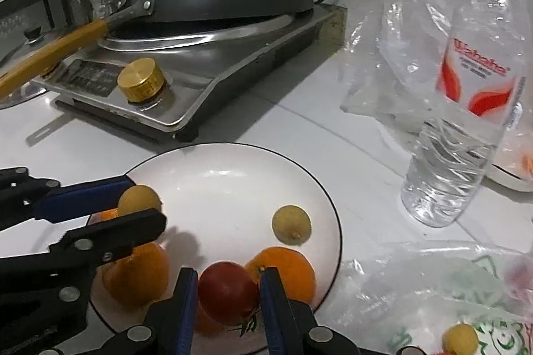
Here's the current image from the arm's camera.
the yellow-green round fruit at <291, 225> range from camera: 20 cm
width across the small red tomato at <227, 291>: 2 cm
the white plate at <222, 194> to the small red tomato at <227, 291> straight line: 14 cm
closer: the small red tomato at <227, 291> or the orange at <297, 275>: the small red tomato
